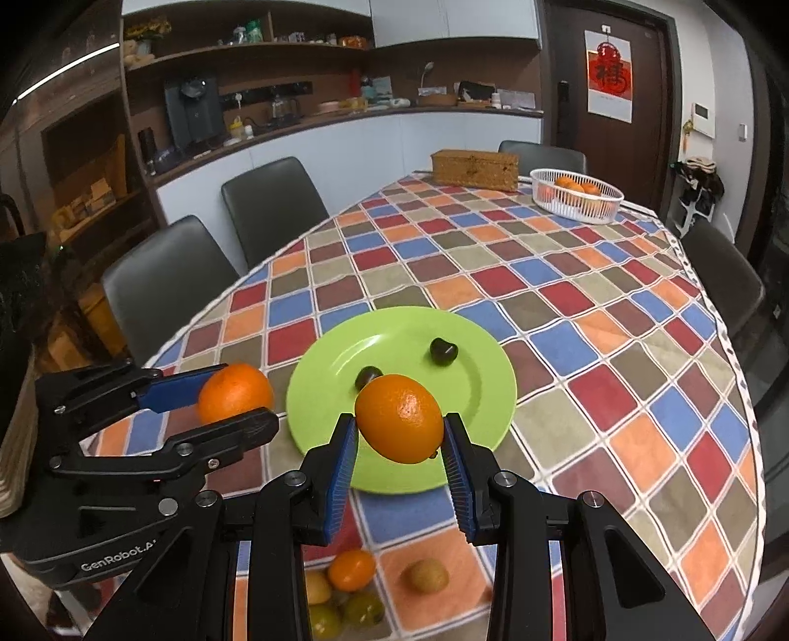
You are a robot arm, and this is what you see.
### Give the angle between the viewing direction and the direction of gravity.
About 50 degrees

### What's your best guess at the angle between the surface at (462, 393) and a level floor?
About 6 degrees

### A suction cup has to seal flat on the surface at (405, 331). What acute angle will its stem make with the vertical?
About 20 degrees

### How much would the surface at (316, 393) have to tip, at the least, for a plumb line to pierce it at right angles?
About 19 degrees

